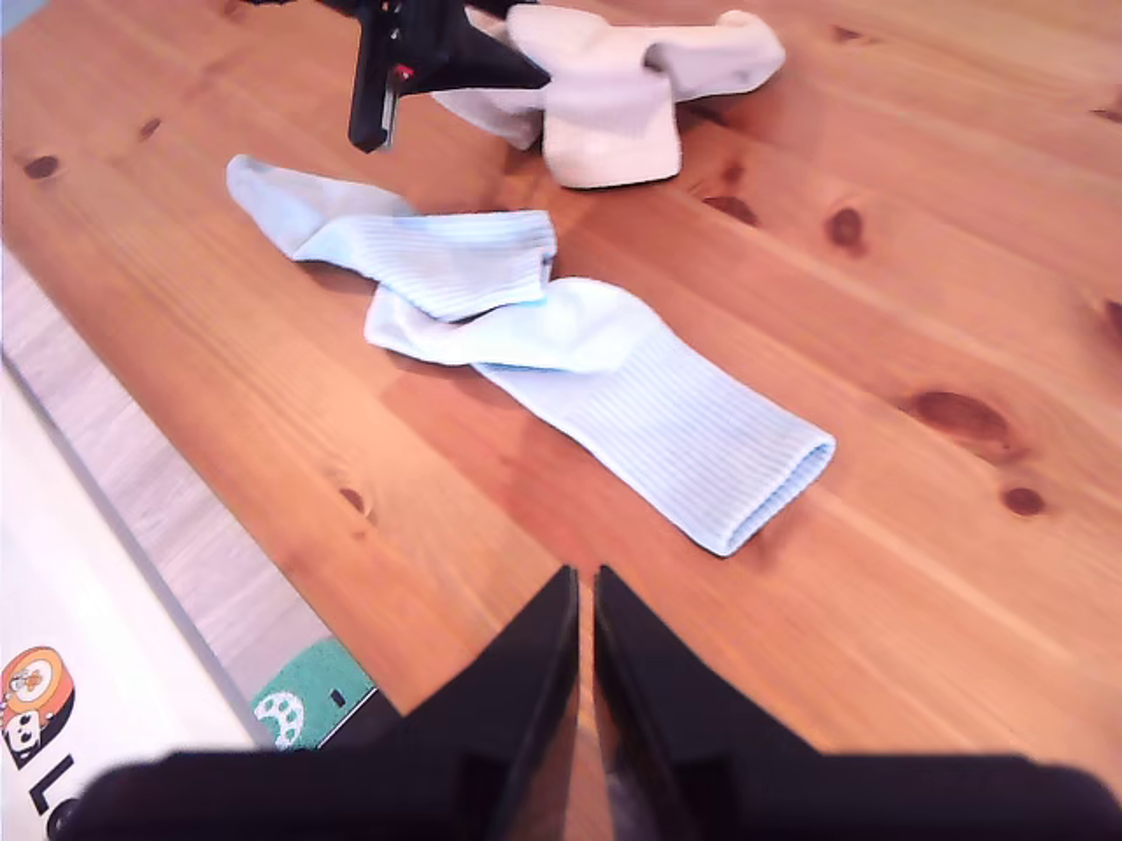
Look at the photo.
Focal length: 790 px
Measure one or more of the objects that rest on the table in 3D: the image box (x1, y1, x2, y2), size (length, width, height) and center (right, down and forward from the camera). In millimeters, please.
1. light blue sock: [230, 158, 834, 555], [343, 88, 35], [-36, -59, 384] mm

